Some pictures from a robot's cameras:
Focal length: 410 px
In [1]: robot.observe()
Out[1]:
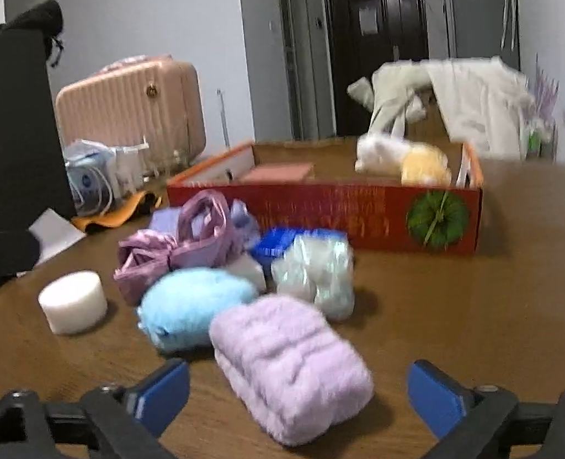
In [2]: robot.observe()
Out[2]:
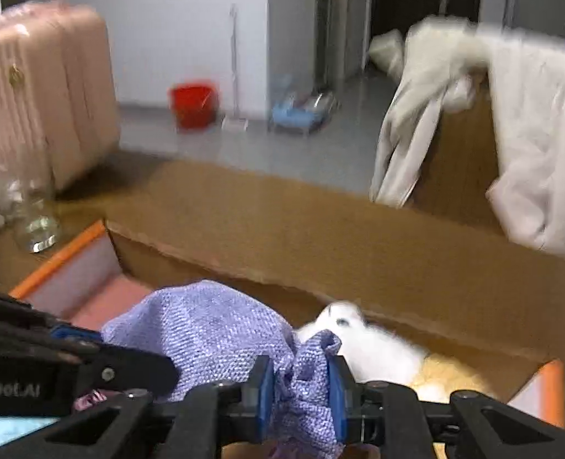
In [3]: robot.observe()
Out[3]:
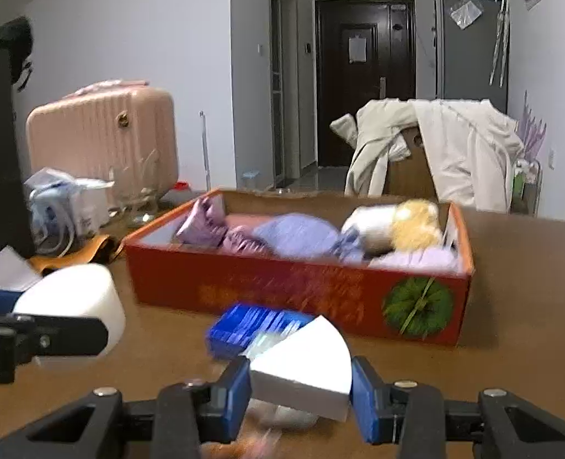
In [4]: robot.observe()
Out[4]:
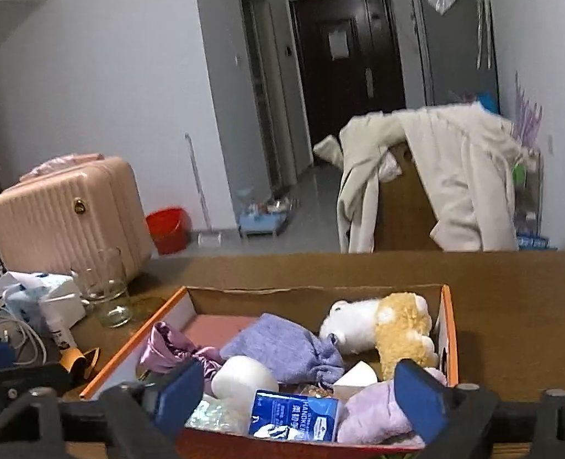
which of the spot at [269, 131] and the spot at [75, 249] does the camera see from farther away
The spot at [269, 131].
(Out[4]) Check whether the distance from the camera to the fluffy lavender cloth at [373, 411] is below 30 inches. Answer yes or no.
Yes.
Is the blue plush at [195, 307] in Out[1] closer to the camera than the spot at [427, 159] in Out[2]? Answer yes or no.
Yes.
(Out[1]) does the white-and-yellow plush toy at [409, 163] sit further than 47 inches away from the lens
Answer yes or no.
No.
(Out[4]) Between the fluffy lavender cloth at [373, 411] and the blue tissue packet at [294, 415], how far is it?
Roughly 2.6 inches.
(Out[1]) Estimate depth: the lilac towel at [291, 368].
Roughly 7.2 inches.
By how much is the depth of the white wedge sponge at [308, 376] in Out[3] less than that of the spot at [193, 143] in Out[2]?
96.0 inches.
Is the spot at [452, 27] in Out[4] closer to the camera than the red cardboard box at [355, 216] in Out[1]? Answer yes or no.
No.
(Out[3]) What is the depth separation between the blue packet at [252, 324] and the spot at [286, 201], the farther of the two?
Roughly 9.2 inches.
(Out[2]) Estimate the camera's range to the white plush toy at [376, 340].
Roughly 7.8 inches.
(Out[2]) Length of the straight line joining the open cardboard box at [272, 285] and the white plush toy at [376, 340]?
Roughly 3.0 inches.
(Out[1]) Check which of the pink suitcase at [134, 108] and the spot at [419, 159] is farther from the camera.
The pink suitcase at [134, 108].
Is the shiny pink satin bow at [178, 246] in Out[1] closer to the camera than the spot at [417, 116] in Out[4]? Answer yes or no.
Yes.
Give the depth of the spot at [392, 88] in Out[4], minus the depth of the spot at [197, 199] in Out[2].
152.4 inches.
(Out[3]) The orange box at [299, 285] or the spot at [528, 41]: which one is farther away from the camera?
The spot at [528, 41].
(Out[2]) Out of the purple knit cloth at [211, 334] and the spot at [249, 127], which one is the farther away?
The spot at [249, 127].
